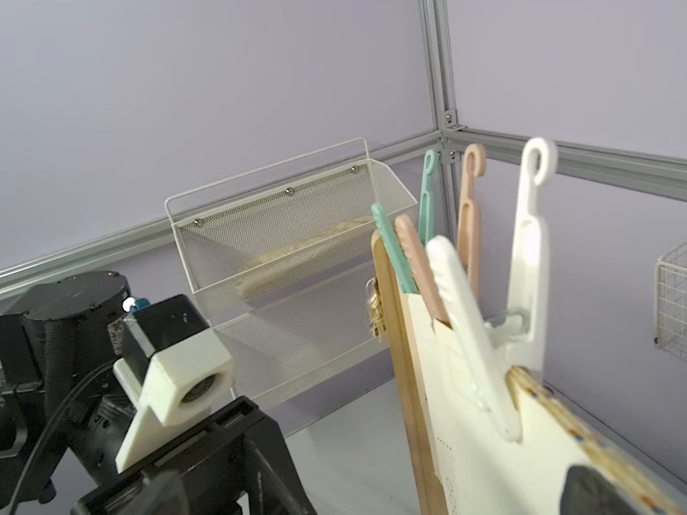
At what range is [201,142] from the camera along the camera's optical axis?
0.646 metres

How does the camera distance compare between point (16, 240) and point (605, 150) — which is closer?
point (605, 150)

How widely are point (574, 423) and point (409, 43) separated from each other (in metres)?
0.722

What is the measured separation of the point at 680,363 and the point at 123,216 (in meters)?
0.750

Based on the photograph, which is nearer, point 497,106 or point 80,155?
point 80,155

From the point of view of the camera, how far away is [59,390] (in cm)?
27.3

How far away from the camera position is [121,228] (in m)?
0.639

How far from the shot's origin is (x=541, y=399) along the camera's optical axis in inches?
4.58

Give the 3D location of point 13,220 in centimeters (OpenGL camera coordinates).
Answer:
(-41.9, 4.5, -58.9)

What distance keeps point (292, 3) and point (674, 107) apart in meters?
0.502

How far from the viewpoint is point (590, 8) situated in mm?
479

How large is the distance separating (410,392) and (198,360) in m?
0.198

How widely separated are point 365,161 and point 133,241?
36.5 cm

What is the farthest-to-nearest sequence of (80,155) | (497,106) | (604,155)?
(497,106), (80,155), (604,155)

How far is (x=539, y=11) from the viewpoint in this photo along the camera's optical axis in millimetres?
544

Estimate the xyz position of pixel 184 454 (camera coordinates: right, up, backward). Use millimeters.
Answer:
(-86, -100, -250)

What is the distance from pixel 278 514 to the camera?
0.256 metres

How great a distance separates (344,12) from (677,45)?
17.45 inches

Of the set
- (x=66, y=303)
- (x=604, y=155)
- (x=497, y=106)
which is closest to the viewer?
(x=66, y=303)

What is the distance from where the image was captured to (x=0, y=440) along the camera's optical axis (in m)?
0.285

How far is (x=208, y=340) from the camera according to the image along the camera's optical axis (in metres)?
0.219

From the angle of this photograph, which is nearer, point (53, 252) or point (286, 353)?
point (53, 252)

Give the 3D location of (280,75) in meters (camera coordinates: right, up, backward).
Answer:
(-0.092, 0.254, -0.659)
